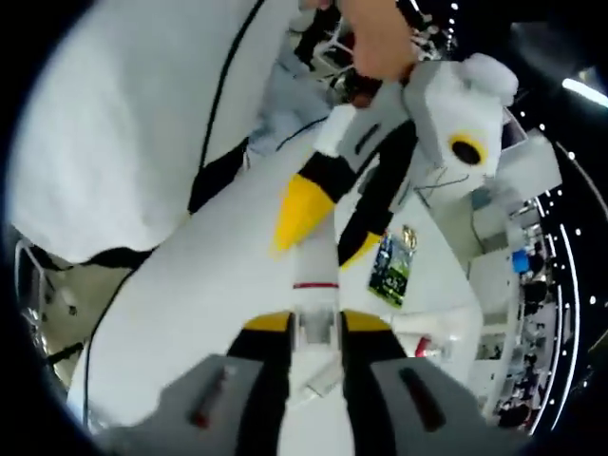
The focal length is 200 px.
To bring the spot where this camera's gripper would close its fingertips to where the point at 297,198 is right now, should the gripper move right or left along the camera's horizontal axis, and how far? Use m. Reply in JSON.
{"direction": "left", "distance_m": 0.021}

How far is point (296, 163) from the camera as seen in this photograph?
38.3 centimetres

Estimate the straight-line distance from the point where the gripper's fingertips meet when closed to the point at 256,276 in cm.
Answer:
18.4

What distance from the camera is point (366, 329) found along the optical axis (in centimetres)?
8.4

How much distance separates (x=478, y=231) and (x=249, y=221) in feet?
13.649

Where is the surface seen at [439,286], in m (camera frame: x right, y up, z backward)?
(0.376, -0.193, -0.504)

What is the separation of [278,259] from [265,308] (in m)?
0.079

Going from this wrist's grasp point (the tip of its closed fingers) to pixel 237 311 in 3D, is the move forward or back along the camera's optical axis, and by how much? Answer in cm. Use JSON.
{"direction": "forward", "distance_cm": 12.2}

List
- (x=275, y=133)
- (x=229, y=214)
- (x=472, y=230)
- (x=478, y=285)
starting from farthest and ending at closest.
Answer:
1. (x=472, y=230)
2. (x=478, y=285)
3. (x=275, y=133)
4. (x=229, y=214)

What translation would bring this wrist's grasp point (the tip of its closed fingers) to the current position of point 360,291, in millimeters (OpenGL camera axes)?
(73, -75, -233)

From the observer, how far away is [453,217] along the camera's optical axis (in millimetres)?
2534

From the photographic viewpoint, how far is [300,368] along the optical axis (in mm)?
259

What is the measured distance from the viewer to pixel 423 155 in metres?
0.143

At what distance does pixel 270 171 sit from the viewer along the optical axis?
34.8 cm

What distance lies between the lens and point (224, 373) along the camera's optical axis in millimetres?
46

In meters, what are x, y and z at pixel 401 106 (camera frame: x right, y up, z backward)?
(0.054, 0.074, -0.103)

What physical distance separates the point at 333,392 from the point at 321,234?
33.1cm

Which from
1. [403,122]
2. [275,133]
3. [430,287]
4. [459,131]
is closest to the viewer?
[459,131]

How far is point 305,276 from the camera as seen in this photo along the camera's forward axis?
11.8 centimetres

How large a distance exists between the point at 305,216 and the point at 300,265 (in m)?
0.033

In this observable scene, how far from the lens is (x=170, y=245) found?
22.9 centimetres

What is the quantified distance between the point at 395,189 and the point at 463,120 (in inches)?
3.22

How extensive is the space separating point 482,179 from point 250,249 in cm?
217.1

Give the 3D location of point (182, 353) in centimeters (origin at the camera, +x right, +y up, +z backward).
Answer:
(-18.7, -18.3, -18.6)

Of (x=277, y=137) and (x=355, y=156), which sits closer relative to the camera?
(x=355, y=156)

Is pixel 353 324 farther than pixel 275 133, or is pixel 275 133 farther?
pixel 275 133
